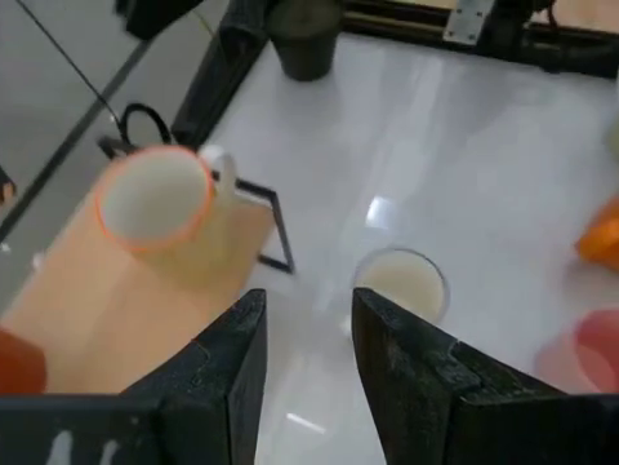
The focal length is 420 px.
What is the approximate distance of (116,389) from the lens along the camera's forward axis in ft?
1.072

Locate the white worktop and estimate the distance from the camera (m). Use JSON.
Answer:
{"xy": [477, 154], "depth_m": 0.583}

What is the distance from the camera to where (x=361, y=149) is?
0.602m

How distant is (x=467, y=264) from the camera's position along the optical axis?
1.688ft

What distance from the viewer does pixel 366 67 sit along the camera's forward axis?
0.672m

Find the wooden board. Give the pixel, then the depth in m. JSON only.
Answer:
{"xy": [103, 304], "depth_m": 0.361}

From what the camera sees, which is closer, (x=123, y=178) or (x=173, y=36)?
(x=123, y=178)

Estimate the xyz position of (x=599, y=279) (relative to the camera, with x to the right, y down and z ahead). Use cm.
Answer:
(32.5, 5.3, 49.6)

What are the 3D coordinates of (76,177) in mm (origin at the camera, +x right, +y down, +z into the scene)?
(-985, -232, 1684)

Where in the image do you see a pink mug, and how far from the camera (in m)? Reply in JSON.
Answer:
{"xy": [615, 358], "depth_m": 0.433}

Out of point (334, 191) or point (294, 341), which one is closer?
point (294, 341)

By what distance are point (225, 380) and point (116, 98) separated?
2125mm

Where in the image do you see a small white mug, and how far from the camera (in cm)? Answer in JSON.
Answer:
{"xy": [402, 280], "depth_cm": 40.3}

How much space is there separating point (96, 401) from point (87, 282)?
0.388 meters

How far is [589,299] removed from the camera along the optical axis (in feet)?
1.597

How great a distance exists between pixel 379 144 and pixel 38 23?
245.2 cm

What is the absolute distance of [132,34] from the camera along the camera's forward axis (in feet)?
0.573

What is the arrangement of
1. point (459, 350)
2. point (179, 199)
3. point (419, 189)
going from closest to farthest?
point (459, 350) → point (179, 199) → point (419, 189)

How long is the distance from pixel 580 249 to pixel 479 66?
0.327 metres

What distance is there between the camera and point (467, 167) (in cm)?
57.6

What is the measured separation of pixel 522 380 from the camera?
0.063 metres
